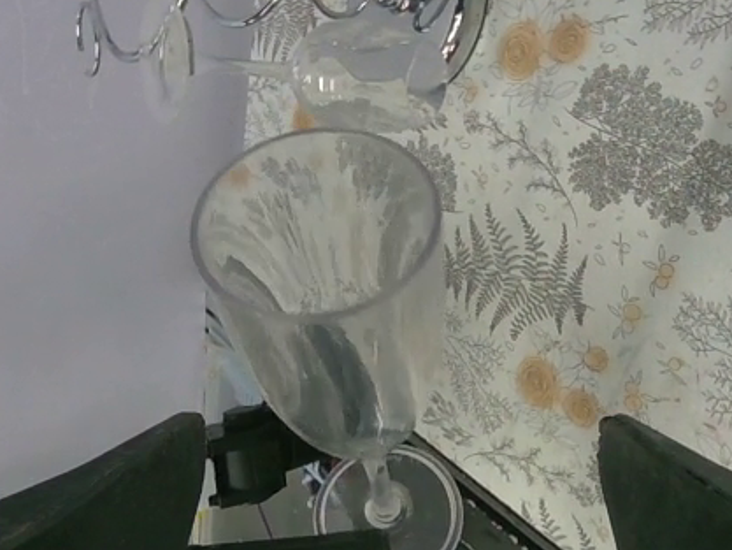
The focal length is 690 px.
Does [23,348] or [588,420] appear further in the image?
[23,348]

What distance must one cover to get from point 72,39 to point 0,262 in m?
0.25

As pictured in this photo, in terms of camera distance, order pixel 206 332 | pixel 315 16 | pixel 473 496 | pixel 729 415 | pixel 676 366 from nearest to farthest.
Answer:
1. pixel 729 415
2. pixel 676 366
3. pixel 473 496
4. pixel 315 16
5. pixel 206 332

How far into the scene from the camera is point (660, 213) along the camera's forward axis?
1.367ft

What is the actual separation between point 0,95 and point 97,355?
1.077ft

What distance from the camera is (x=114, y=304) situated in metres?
0.87

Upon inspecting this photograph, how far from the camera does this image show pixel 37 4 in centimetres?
70.7

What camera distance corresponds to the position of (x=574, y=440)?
1.590ft

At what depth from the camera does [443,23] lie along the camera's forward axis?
0.53 meters

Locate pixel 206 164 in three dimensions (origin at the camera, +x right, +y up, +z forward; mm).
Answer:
(-195, 134, 871)

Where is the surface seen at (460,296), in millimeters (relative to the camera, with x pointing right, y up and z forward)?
(78, -18, 561)

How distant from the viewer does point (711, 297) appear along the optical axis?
0.40m

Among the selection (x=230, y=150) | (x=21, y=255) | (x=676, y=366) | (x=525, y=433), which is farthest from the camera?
(x=230, y=150)

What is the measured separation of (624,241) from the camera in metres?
0.44

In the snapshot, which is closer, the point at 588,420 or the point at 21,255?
the point at 588,420

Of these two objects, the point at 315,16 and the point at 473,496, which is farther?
the point at 315,16

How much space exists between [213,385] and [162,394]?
0.07 m

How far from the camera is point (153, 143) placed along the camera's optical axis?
2.704 ft

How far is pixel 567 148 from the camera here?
46.6 centimetres

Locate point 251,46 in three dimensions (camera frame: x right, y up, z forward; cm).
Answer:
(-12.3, 24.7, 77.8)

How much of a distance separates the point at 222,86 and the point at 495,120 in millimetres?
424

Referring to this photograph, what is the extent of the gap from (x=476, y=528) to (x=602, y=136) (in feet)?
1.11

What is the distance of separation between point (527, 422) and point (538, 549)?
104 mm
